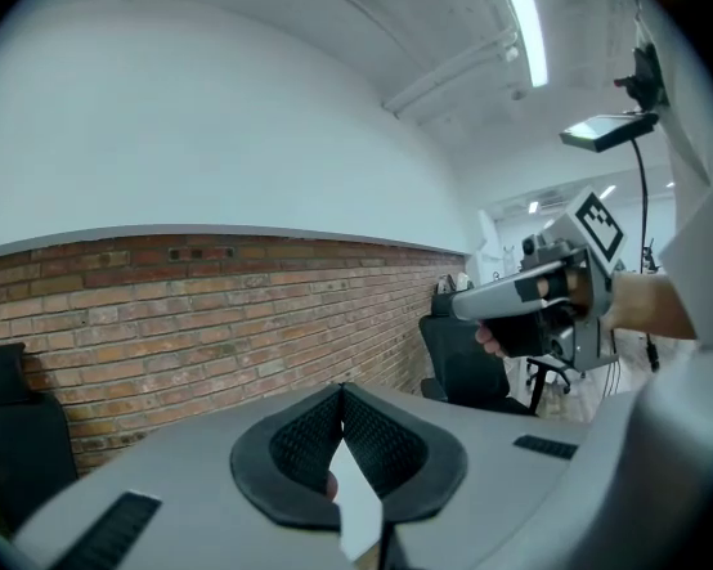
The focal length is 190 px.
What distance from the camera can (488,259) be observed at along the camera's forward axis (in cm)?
333.7

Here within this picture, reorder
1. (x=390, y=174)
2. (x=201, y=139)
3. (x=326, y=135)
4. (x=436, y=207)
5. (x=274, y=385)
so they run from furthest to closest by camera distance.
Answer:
(x=436, y=207)
(x=390, y=174)
(x=326, y=135)
(x=274, y=385)
(x=201, y=139)

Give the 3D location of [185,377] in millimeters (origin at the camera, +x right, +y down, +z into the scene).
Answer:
(-559, 304, 464)

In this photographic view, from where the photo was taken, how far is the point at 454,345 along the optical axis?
1.117 metres

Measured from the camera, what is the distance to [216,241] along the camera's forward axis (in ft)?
1.978

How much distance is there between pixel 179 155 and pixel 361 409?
793mm

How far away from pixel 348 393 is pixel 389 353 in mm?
1212

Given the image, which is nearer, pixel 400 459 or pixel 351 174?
pixel 400 459

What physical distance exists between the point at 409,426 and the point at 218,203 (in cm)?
69.6

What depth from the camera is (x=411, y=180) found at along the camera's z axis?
5.066 ft

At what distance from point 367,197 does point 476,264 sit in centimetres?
254.1

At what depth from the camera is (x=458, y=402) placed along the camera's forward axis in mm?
1015

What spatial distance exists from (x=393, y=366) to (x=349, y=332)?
477 millimetres

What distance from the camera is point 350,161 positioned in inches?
39.20

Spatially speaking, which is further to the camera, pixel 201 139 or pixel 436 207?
pixel 436 207

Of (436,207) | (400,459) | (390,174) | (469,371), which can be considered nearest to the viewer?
(400,459)

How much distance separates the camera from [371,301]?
1159mm

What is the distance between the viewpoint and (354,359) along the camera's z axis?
1.001 metres

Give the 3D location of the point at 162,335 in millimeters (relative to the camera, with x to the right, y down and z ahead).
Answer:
(-614, 155, 439)

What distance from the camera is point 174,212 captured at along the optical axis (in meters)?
0.402

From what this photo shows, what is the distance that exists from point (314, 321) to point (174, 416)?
66.9 cm

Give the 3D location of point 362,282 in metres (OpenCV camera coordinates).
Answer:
(0.034, -0.015, 1.124)

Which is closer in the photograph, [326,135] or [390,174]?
[326,135]
